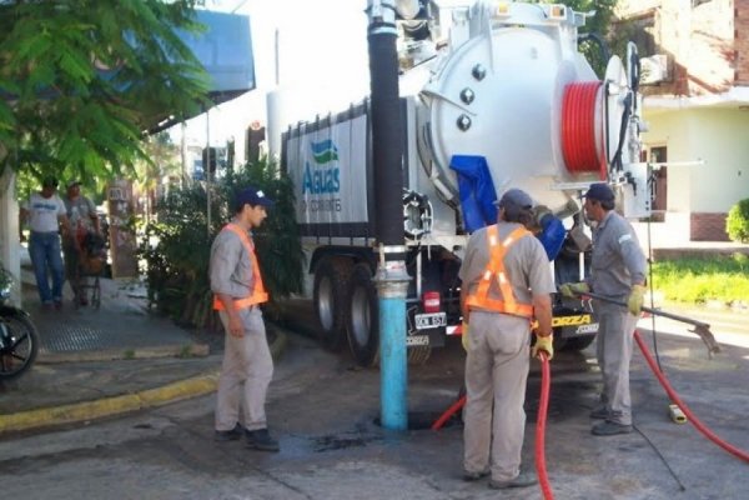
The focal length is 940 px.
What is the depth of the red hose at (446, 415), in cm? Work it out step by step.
Endpoints: (431, 429), (465, 398)
Physical span ≈ 33.6 cm
Apparent span = √((465 - 431)² + (429 - 398)²) = 46 px
Depth = focal length · physical span / apparent span = 940 · 33.6 / 46 = 686.6 cm
